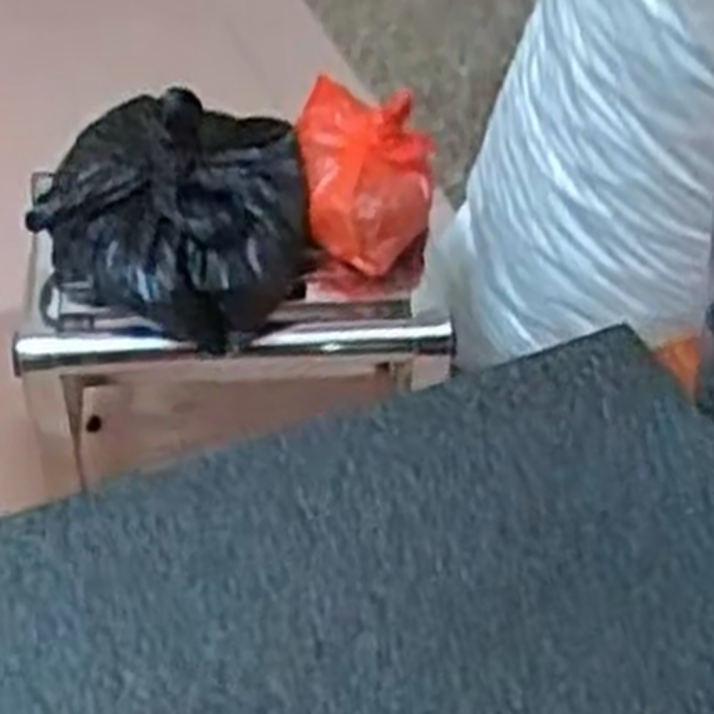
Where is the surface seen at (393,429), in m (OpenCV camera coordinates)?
(0.011, 0.021, 0.393)

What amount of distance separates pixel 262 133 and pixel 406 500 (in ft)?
2.044

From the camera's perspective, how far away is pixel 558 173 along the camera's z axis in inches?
36.61

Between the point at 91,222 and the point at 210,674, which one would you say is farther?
the point at 91,222

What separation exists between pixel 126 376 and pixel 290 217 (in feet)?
0.506

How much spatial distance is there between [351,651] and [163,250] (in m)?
0.534

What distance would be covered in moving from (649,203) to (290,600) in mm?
606

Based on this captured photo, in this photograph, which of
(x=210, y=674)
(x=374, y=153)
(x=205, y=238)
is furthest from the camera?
(x=374, y=153)

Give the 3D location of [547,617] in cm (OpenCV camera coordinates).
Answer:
(5.0, 6.9, 35.2)

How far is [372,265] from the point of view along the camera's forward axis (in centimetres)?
90.9

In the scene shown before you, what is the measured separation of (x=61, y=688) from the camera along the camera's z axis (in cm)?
32.8

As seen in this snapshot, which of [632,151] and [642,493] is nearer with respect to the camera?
[642,493]

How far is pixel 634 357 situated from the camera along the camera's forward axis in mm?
424

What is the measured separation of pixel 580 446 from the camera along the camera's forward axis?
1.287ft

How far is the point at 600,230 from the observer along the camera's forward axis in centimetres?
93.5

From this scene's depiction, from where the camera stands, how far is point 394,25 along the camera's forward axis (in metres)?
1.411

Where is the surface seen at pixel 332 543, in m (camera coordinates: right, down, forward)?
(-0.007, 0.051, 0.363)

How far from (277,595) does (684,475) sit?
0.404ft

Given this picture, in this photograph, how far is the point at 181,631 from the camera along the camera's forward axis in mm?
338

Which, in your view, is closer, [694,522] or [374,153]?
[694,522]

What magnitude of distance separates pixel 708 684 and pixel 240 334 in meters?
0.575

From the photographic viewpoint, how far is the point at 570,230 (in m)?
0.964

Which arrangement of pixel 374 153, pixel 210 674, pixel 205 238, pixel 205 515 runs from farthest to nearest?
pixel 374 153 → pixel 205 238 → pixel 205 515 → pixel 210 674
